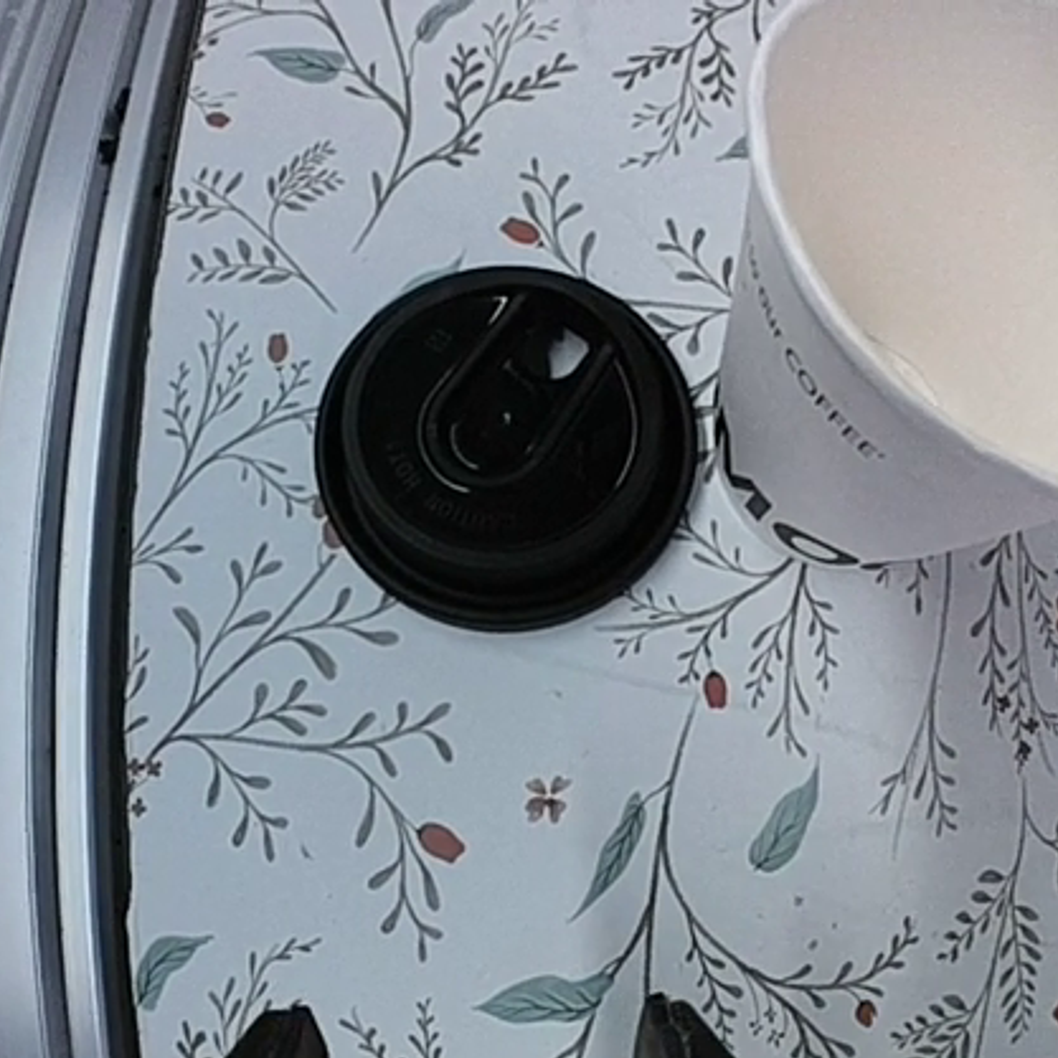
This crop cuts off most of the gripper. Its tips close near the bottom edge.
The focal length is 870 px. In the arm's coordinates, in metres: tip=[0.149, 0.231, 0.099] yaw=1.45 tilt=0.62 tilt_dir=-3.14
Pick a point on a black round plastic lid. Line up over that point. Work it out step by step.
Black round plastic lid: at (503, 424)
Spot straight below the gripper: (507, 907)
Gap right in the image ~ 0.003 m
Gap up in the image ~ 0.108 m
Image right, in the arm's axes = (cos(yaw), sin(yaw)) = (cos(1.45), sin(1.45)) = (0.121, 0.993)
Image up, in the arm's axes = (-sin(yaw), cos(yaw)) = (-0.993, 0.121)
Move = gap right * image right + gap up * image up = 0.003 * (0.121, 0.993) + 0.108 * (-0.993, 0.121) = (-0.107, 0.016) m
New position = tip + move = (0.149, 0.231) + (-0.107, 0.016) = (0.042, 0.247) m
Distance to move = sqrt((-0.107)**2 + 0.016**2) = 0.108 m
Lined up before the move (within 0.02 m)? 0.108 >= 0.02, so no
